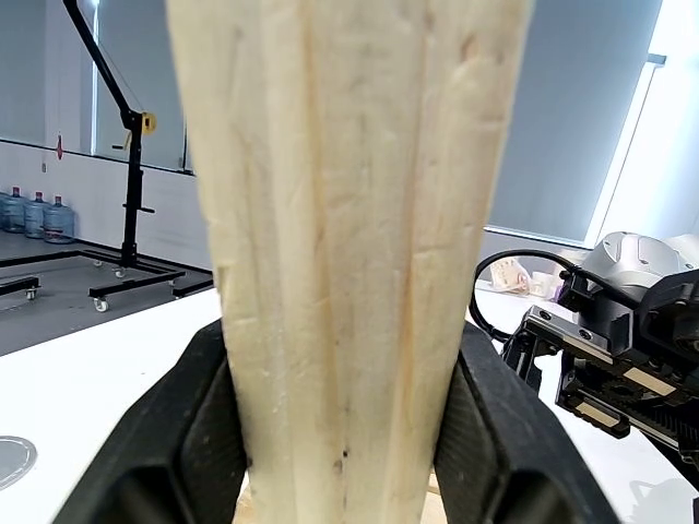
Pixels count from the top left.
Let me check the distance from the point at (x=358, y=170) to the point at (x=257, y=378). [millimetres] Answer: 42mm
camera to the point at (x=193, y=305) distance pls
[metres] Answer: 0.550m
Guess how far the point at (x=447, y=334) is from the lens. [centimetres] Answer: 6.1cm
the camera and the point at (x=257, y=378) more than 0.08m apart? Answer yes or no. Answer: no
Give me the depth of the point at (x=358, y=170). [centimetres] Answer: 4.9cm
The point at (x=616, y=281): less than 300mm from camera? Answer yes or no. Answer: yes
